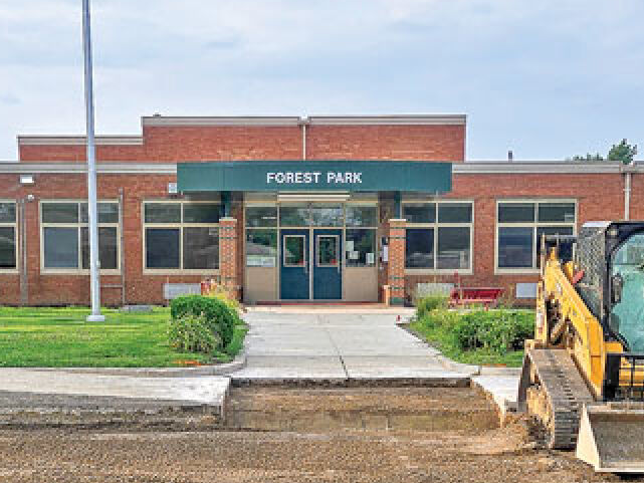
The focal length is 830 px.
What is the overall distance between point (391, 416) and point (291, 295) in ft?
52.1

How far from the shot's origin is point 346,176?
2437 centimetres

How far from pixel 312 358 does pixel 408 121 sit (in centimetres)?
2174

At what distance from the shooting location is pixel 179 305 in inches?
565

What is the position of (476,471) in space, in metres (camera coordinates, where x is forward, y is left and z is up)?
(7.46, -1.39, -2.07)

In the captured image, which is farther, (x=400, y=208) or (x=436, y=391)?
(x=400, y=208)

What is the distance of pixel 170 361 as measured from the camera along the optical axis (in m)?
12.5

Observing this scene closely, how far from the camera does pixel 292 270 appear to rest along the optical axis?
2640 centimetres

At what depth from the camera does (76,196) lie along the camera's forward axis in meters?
25.6

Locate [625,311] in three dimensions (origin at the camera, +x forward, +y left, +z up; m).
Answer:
(8.91, -3.20, -0.75)

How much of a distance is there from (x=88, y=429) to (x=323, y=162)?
16263mm

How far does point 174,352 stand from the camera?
13.3 metres

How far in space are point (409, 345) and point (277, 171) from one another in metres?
9.61

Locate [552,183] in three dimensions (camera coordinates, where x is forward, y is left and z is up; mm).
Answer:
(26219, -7086, 1772)

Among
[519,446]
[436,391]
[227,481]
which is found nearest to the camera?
[227,481]

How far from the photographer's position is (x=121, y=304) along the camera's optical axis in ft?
84.0

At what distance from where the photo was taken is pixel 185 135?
1347 inches

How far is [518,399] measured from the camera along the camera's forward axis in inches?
397

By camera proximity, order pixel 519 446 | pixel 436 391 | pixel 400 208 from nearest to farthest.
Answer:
pixel 519 446 → pixel 436 391 → pixel 400 208

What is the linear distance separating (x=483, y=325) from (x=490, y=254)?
11.5m

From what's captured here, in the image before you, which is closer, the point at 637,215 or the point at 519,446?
the point at 519,446

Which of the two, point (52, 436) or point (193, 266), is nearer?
point (52, 436)

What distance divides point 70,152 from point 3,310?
1511 centimetres
